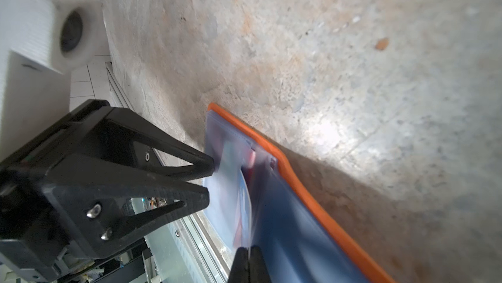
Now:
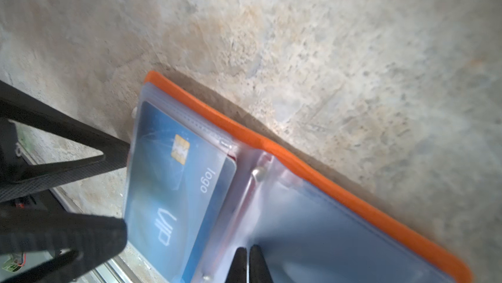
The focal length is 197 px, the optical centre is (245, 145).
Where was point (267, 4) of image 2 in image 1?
[309, 53]
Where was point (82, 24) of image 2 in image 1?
[183, 60]
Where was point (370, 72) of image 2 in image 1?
[404, 122]
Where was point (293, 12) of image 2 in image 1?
[331, 61]
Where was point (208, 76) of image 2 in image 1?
[264, 107]
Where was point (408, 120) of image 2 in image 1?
[445, 173]
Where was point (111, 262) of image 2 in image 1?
[199, 229]
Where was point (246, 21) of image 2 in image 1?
[292, 66]
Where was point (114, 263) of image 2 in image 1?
[201, 231]
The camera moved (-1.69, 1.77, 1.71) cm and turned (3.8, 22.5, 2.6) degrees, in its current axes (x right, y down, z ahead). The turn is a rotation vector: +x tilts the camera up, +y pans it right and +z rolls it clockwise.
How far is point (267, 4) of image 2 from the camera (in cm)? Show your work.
In image 1: (309, 53)
Lens distortion: small, but non-square pixels can throw off triangulation
Depth ≈ 7.3 cm
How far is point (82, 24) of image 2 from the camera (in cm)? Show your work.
In image 1: (183, 60)
Lens distortion: small, but non-square pixels can throw off triangulation
Depth ≈ 12.7 cm
